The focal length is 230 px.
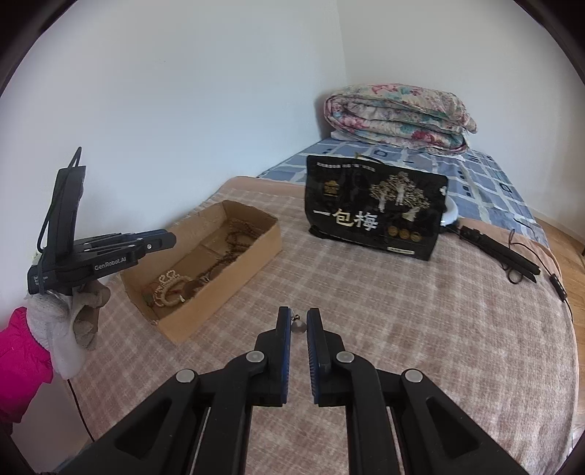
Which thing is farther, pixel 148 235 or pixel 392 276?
pixel 392 276

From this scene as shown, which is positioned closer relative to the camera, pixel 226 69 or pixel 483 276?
pixel 483 276

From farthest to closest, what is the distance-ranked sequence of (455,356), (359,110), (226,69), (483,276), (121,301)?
(359,110), (226,69), (121,301), (483,276), (455,356)

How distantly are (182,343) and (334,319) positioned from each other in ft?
0.705

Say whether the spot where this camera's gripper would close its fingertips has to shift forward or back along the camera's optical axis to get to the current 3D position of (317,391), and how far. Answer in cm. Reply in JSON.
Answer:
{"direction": "back", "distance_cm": 6.5}

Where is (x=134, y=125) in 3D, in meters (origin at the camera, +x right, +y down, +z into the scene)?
(-0.352, -0.285, 0.339)

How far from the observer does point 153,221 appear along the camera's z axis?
0.471m

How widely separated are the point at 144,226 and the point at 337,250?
0.445 metres

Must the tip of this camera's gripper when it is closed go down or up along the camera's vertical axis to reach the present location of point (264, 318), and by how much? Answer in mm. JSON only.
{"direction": "down", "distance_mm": 51}

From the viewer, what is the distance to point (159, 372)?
239 millimetres

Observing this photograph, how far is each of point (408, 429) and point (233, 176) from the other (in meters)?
0.727

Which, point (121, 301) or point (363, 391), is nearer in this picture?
point (363, 391)

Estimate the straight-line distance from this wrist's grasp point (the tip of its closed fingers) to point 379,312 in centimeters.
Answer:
19.5

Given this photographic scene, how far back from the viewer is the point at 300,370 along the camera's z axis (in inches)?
9.29

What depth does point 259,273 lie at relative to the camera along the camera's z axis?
0.364m

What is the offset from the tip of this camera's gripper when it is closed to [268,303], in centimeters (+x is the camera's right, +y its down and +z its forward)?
(-3.8, 3.4, 18.7)

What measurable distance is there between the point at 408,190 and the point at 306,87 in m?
0.869

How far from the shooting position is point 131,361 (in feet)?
0.815

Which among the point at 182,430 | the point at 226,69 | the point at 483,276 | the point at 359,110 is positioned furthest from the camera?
the point at 359,110

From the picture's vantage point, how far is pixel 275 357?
0.077 meters

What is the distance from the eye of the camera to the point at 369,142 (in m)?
0.951

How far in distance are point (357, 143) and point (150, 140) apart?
2.935 feet

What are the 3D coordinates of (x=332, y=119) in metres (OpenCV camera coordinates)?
(0.185, -0.658, 0.944)

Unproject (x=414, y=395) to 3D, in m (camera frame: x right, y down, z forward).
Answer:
(0.036, 0.043, 0.051)

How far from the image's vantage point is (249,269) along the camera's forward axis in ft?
1.118

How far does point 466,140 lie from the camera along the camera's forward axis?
27.33 inches

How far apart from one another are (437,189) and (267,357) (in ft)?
1.083
